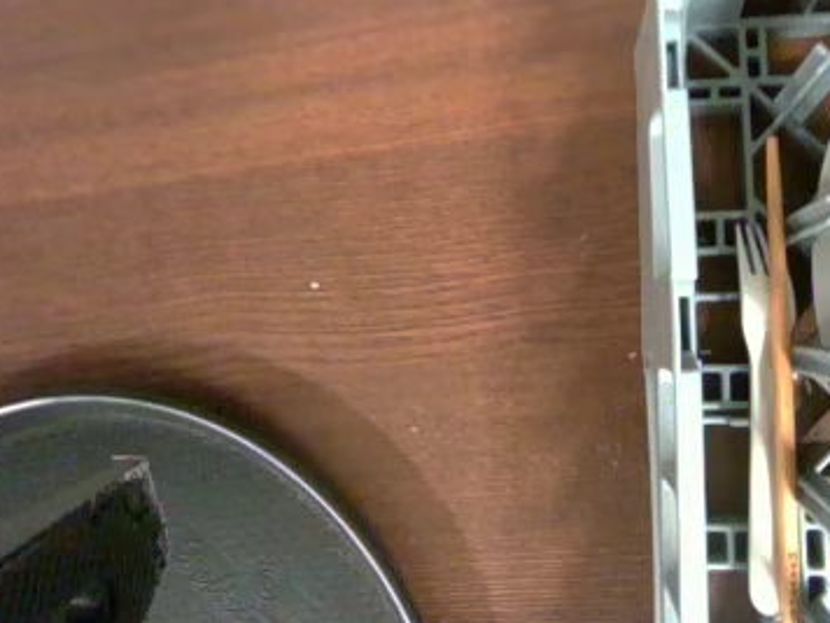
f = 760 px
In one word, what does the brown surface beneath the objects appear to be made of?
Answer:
Wood
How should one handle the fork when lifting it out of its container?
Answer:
One should grasp the fork by its handle and lift it gently, taking care not to disturb the thin stick lying against it.
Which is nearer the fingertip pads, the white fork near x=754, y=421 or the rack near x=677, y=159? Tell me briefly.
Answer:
The rack is the closer one.
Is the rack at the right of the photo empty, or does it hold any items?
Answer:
The rack is holding several items, including a fork and a thin stick.
